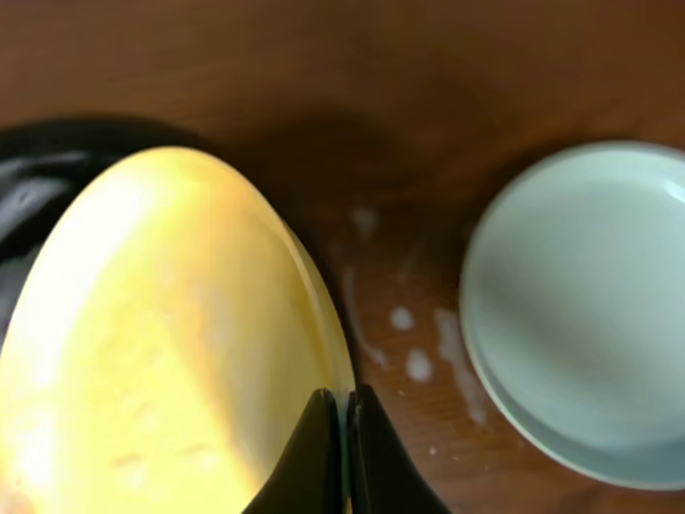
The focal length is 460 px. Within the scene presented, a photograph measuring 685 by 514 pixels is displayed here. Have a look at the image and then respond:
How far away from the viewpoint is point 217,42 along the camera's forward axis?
320 mm

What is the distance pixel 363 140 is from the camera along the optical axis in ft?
1.000

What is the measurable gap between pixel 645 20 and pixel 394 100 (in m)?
0.184

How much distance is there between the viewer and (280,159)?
30.2cm

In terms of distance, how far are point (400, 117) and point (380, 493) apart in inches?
11.04

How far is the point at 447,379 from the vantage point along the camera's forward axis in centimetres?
27.4

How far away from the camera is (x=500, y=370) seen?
273 mm

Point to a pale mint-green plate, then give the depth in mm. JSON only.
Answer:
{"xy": [621, 309], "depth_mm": 280}

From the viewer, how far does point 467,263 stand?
280mm

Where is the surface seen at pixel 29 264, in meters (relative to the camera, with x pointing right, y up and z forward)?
(-0.198, -0.005, 0.286)

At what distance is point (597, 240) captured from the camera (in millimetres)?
287

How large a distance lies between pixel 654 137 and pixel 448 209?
144mm

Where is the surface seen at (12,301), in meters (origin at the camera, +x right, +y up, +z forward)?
(-0.206, -0.028, 0.282)

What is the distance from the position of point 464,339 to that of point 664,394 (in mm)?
118

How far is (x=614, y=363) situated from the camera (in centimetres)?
27.4

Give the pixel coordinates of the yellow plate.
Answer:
(164, 329)
